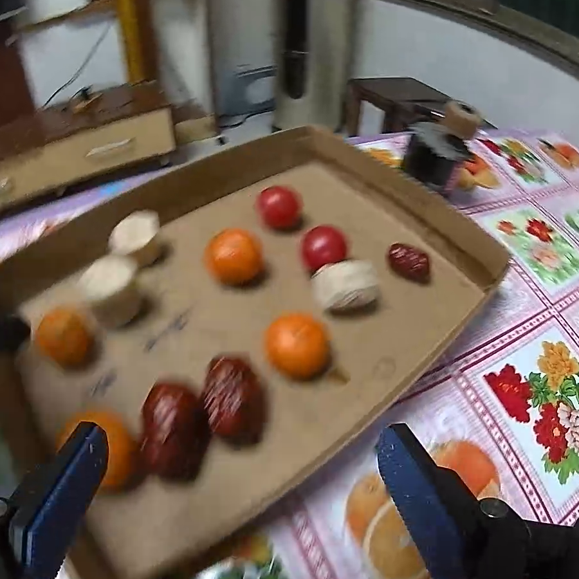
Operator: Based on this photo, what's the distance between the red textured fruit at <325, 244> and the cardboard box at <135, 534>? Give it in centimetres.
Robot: around 19.2 cm
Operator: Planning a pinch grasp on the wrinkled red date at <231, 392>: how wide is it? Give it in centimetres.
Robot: around 3.0 cm
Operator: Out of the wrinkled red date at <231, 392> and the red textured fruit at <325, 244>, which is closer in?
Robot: the wrinkled red date
